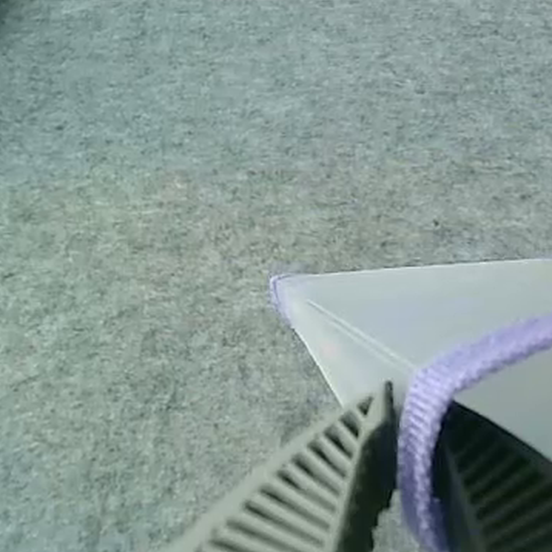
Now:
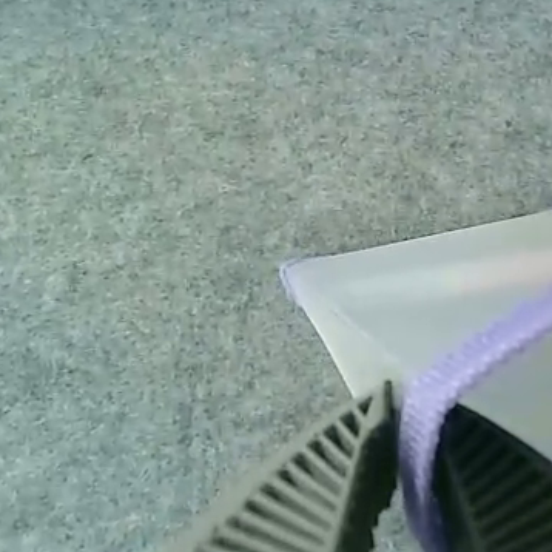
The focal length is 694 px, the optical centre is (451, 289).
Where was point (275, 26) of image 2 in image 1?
[207, 154]
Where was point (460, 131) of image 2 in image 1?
[389, 232]
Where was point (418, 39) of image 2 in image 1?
[346, 158]
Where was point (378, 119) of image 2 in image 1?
[308, 226]
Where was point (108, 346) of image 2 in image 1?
[10, 460]
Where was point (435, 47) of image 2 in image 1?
[361, 164]
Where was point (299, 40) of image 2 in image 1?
[231, 165]
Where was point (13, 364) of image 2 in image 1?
out of view
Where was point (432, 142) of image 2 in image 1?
[363, 243]
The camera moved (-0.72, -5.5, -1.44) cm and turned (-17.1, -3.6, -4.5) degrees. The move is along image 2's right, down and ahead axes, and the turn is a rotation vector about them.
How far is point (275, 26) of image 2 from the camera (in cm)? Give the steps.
In image 1: (207, 154)
Lens distortion: small
Without the rotation = (207, 154) rotated by (17.1, 3.6, 4.5) degrees = (251, -96)
Shift in y = -96 - 26 = -122 px
Pixels from centre = -96 - 289 = -385 px
Depth = (focal length * move down - pixels from centre * move ahead) / shift = (694 * (-5.5) - (-385) * (-1.44)) / (-122) = (-3817 - 554.4) / (-122) = -4371.4 / (-122) = 35.8 cm
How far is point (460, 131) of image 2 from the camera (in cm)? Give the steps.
In image 1: (389, 232)
Lens distortion: small
Without the rotation = (389, 232) rotated by (17.1, 3.6, 4.5) degrees = (444, 9)
Shift in y = 9 - 131 = -122 px
Pixels from centre = 9 - 289 = -280 px
Depth = (focal length * move down - pixels from centre * move ahead) / shift = (694 * (-5.5) - (-280) * (-1.44)) / (-122) = (-3817 - 403.2) / (-122) = -4220.2 / (-122) = 34.6 cm
